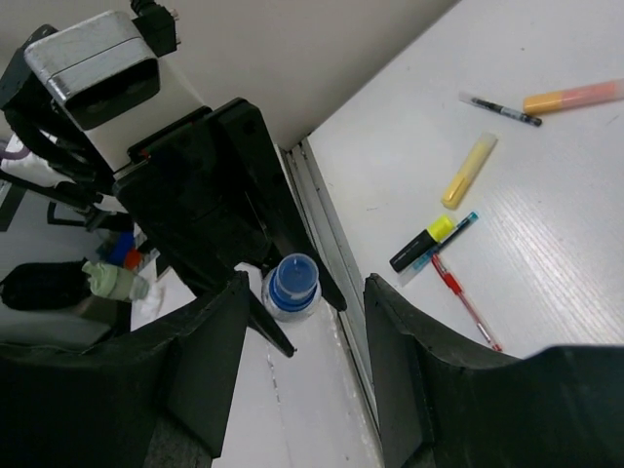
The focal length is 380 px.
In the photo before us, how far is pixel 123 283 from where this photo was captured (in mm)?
963

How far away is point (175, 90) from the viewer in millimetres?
192

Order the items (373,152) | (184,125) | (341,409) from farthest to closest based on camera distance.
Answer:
(373,152) → (341,409) → (184,125)

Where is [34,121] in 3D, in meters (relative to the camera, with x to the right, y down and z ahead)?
(-0.160, -0.061, 0.211)

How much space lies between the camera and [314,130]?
860mm

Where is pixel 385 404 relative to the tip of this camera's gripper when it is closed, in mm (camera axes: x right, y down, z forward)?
(23, 27, -48)

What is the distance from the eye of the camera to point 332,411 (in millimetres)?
541

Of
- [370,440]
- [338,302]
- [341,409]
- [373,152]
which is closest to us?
[338,302]

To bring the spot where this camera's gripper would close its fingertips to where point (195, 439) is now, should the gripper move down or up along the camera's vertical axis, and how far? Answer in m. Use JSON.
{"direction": "down", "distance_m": 0.029}

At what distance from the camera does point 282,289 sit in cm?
16.3

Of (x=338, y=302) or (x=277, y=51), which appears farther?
(x=277, y=51)

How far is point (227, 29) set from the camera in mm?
660

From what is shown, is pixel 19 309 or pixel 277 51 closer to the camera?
pixel 277 51

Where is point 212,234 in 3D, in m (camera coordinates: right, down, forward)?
(-0.066, 0.002, 0.232)

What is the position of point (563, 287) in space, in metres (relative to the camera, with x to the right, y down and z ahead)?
(0.270, 0.062, 0.421)

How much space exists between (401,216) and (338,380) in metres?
0.261

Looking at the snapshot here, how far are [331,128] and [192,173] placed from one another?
1.994ft

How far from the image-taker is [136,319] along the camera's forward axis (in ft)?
3.198

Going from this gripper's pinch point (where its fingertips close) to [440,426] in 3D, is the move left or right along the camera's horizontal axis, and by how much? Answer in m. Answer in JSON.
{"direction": "right", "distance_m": 0.025}

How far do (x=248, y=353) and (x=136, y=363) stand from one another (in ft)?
2.213

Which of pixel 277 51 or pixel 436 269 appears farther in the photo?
pixel 277 51

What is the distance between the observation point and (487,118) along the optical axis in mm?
557

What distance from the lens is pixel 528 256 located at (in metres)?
0.455

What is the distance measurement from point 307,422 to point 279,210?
0.460 m

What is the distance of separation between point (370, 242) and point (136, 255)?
838 mm

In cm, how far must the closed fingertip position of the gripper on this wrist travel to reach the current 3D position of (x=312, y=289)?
1.8

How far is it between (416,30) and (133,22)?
28.12 inches
